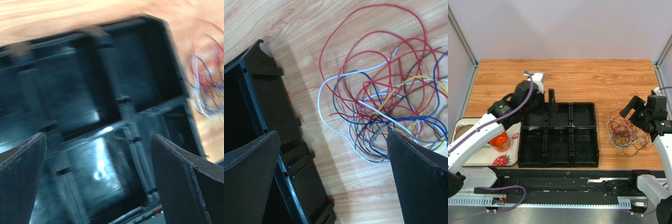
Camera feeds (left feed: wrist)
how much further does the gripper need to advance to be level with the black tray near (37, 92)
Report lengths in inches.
4.7

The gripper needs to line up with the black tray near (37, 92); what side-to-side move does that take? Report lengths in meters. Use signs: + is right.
-0.086

